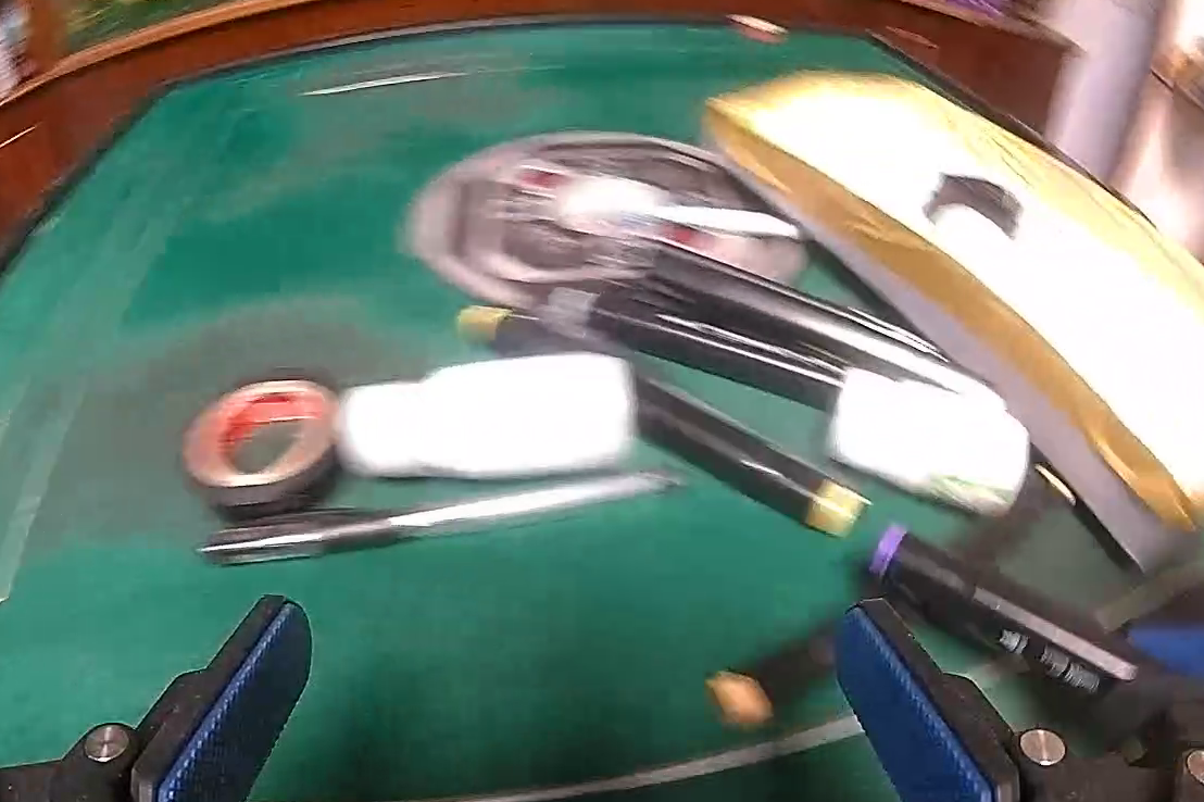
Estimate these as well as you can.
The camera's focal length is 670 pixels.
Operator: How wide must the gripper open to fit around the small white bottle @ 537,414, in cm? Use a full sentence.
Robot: To grasp the small white bottle @ 537,414, the gripper must open about 3.3 cm.
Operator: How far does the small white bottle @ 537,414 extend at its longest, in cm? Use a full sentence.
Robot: In real life, the small white bottle @ 537,414 is about 8.6 cm long.
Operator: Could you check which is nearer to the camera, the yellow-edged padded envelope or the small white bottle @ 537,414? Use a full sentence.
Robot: Looking at the yellow-edged padded envelope and the small white bottle @ 537,414, the camera sits closer to the small white bottle.
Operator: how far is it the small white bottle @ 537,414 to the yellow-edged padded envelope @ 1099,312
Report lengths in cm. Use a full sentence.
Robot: The yellow-edged padded envelope @ 1099,312 lies at a distance from the small white bottle @ 537,414 of about 30.3 cm.
